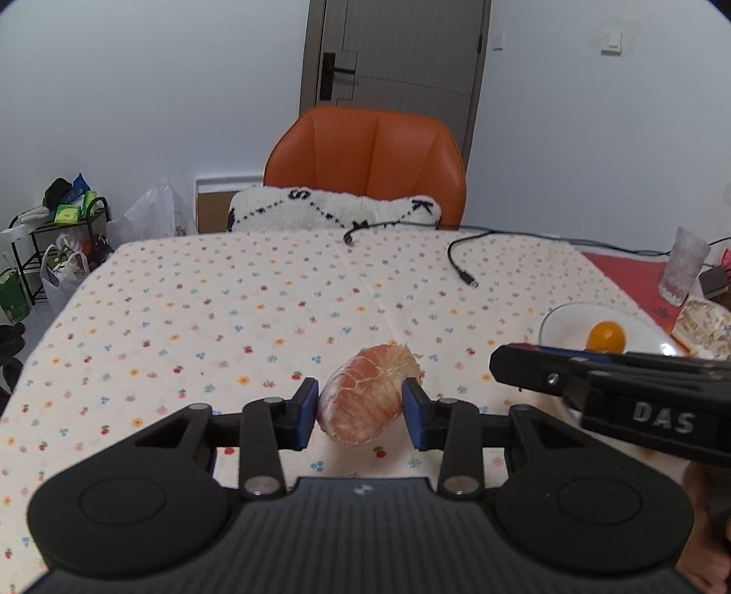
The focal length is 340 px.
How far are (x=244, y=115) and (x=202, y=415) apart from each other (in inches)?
62.83

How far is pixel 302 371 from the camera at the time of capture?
0.238 metres

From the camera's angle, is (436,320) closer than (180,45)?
Yes

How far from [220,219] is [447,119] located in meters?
1.210

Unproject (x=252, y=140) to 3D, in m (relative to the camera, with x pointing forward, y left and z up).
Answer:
(1.391, 0.511, 0.769)

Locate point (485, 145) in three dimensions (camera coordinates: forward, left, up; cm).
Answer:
(146.7, -60.3, 79.3)

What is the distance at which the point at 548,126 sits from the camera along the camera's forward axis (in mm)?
1044

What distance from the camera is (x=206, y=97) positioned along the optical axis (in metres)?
1.210

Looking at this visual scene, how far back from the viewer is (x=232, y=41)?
3.567 feet

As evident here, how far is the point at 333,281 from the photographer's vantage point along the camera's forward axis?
1.127 feet

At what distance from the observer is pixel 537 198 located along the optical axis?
3.862ft

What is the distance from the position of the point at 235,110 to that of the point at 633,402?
5.437 feet

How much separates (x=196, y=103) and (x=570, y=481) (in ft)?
5.583

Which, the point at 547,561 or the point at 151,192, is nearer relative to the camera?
the point at 547,561

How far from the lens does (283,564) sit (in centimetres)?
3.9

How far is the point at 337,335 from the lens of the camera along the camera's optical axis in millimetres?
273

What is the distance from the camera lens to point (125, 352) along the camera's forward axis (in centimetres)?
22.5

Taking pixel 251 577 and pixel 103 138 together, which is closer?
pixel 251 577

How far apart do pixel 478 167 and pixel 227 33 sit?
1381 millimetres

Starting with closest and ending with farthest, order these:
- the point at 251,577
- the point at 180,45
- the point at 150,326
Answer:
the point at 251,577 < the point at 150,326 < the point at 180,45

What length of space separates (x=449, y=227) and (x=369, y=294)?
1.548 feet

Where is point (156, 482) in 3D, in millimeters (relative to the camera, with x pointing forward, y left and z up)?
(53, 42, -36)

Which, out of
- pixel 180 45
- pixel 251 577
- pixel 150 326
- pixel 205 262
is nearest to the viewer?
pixel 251 577
